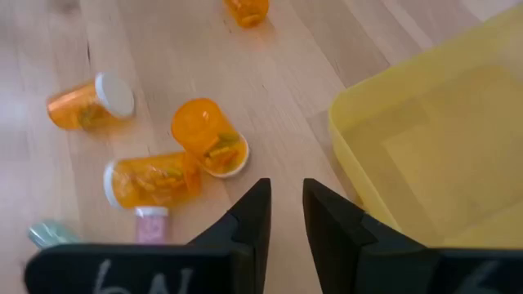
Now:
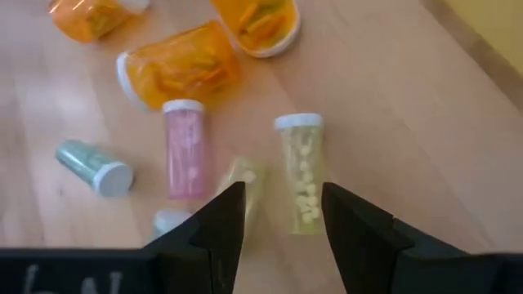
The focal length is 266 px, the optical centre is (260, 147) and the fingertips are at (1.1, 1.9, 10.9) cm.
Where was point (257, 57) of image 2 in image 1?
[215, 176]
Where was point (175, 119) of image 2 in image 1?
[144, 221]
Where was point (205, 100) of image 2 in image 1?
[170, 204]
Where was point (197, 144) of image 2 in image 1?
[159, 240]
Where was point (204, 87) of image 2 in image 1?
[171, 195]
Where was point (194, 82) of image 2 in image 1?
[163, 192]
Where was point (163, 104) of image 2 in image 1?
[136, 208]
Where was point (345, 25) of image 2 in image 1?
[279, 165]
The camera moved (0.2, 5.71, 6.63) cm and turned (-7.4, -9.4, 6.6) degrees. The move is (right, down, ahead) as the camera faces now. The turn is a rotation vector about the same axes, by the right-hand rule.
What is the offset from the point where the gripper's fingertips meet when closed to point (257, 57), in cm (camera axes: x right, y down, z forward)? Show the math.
In image 1: (215, 176)
Lens distortion: small
Without the rotation = (215, 176) rotated by (7.4, 9.4, -6.6) degrees = (261, 144)
Shift in y = 144 - 57 = 87 px
Pixels from centre = 144 - 147 = -3 px
Depth = (focal length * move down - pixels from centre * move ahead) / shift = (266 * 5.71 - (-3) * 6.63) / 87 = (1518.86 - (-19.89)) / 87 = 1538.75 / 87 = 17.7 cm
Right of the camera = (x - centre x) * depth / focal length = (257 - 260) * 17.7 / 266 = -0.2 cm
Down from the camera = (y - centre y) * depth / focal length = (57 - 147) * 17.7 / 266 = -6.0 cm
Offset = (right, down, depth) - fingertips = (-0.2, -6.0, 17.7) - (1.1, 1.9, 10.9) = (-1.3, -7.9, 6.8) cm
Would the fingertips close on that exact spot? no
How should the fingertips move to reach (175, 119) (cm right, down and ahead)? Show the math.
In image 1: (144, 221)
Lens distortion: small
Without the rotation = (144, 221) rotated by (7.4, 9.4, -6.6) degrees = (202, 192)
Shift in y = 192 - 119 = 73 px
Pixels from centre = 192 - 147 = 45 px
Depth = (focal length * move down - pixels from centre * move ahead) / shift = (266 * 5.71 - 45 * 6.63) / 73 = (1518.86 - 298.35) / 73 = 1220.51 / 73 = 16.7 cm
Right of the camera = (x - centre x) * depth / focal length = (175 - 260) * 16.7 / 266 = -5.3 cm
Down from the camera = (y - centre y) * depth / focal length = (119 - 147) * 16.7 / 266 = -1.8 cm
Offset = (right, down, depth) - fingertips = (-5.3, -1.8, 16.7) - (1.1, 1.9, 10.9) = (-6.4, -3.7, 5.8) cm
Would the fingertips close on that exact spot? no
